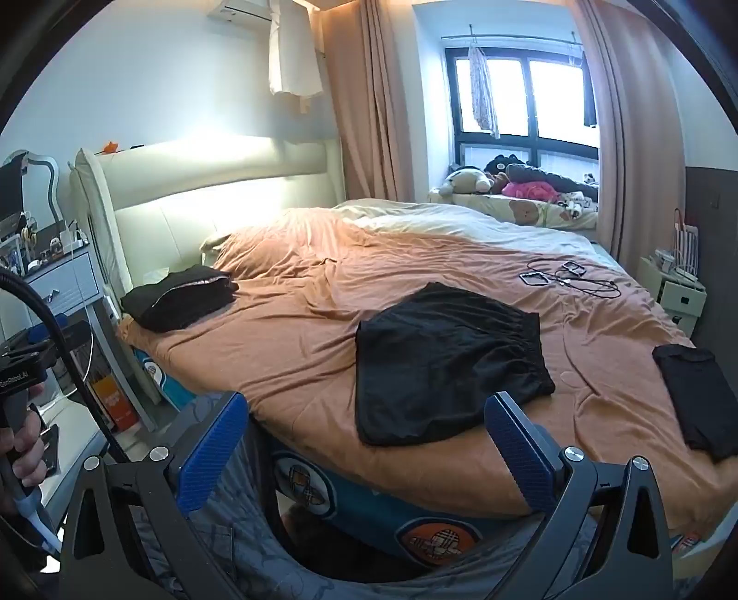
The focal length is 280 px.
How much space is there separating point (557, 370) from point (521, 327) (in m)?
0.123

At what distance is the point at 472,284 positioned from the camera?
27.51 inches

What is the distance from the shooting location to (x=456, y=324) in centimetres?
53.8

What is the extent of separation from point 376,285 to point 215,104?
1.359 metres

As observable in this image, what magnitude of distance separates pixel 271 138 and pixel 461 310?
56.30 inches

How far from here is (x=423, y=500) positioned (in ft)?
0.962

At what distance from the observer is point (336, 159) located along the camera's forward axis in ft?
5.855

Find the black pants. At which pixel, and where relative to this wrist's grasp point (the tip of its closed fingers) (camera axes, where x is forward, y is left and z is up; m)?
(442, 360), offset (0.291, -0.116, -0.035)

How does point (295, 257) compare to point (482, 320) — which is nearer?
point (482, 320)

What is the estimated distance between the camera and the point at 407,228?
1085 millimetres

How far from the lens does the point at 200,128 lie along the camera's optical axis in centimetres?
104.3

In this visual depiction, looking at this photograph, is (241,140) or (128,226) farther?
(241,140)

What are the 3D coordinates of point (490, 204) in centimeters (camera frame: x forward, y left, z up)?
(133.1, -65.5, 57.0)

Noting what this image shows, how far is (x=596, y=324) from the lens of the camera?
0.499m

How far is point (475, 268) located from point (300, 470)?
0.685 m

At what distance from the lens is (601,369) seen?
1.246ft

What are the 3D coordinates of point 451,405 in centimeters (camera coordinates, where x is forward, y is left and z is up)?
(34.3, -11.1, -11.8)

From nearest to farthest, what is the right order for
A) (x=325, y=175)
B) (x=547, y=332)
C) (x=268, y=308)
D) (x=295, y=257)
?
(x=547, y=332) < (x=268, y=308) < (x=295, y=257) < (x=325, y=175)
